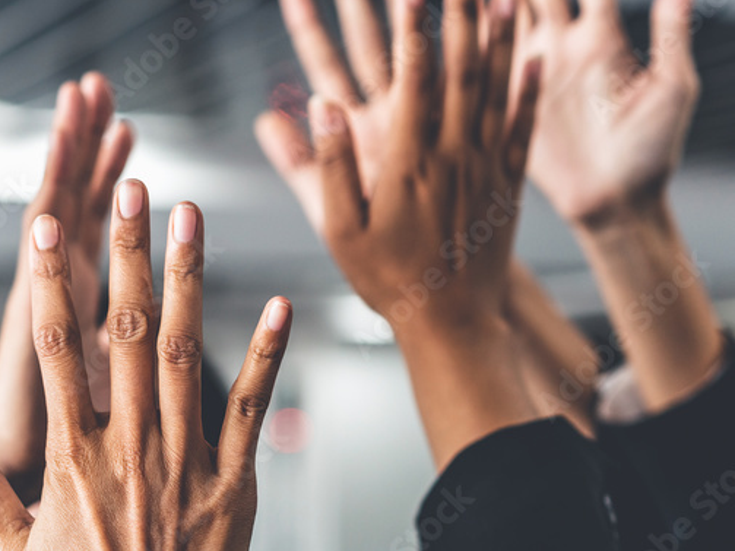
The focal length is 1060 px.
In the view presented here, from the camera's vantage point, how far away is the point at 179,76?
3444mm

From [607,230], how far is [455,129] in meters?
0.33

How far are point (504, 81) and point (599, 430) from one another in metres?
0.49

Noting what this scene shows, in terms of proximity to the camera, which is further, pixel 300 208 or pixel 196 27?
pixel 300 208

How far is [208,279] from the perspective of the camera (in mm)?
5741

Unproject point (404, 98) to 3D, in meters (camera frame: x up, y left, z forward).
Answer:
(0.14, -0.03, 0.86)

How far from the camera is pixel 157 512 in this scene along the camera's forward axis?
0.58 metres

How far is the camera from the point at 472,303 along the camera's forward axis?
0.91 metres

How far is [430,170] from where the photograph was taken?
0.88m

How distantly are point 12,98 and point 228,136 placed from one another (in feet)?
2.90

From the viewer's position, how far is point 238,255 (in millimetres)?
5160

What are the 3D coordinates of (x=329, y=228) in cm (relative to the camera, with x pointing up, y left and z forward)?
(4, 3, 89)

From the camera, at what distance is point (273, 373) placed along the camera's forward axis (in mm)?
593

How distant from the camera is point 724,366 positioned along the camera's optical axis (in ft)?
3.85

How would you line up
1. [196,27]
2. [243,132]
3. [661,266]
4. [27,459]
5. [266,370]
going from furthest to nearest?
[243,132] > [196,27] > [661,266] > [27,459] > [266,370]

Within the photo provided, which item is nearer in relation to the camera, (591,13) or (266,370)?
(266,370)

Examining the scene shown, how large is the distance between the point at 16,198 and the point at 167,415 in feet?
11.6

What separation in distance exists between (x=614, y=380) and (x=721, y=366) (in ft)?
0.51

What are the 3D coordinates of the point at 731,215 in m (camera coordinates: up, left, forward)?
(0.27, -1.68, 5.10)

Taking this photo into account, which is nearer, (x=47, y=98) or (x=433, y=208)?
(x=433, y=208)

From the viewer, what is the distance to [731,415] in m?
1.14

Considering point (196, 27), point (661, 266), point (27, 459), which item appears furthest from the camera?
point (196, 27)

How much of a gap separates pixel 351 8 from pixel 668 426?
0.55m
